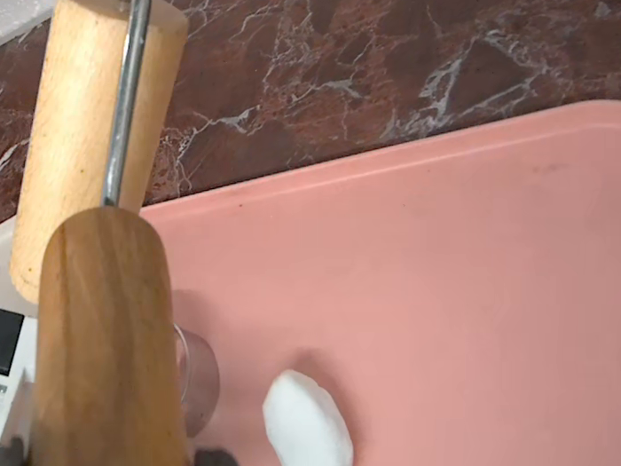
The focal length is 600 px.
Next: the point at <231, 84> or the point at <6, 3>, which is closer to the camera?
The point at <231, 84>
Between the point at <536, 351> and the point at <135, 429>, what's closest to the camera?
The point at <135, 429>
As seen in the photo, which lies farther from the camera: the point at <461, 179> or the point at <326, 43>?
The point at <326, 43>
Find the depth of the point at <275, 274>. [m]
Approximately 0.42m
